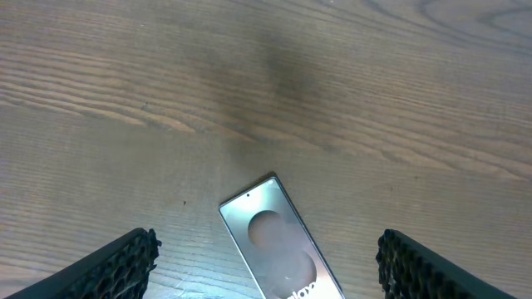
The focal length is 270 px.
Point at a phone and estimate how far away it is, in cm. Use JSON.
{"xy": [293, 275], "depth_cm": 30.9}
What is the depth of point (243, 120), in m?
0.342
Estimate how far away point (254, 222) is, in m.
0.315
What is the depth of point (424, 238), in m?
0.333
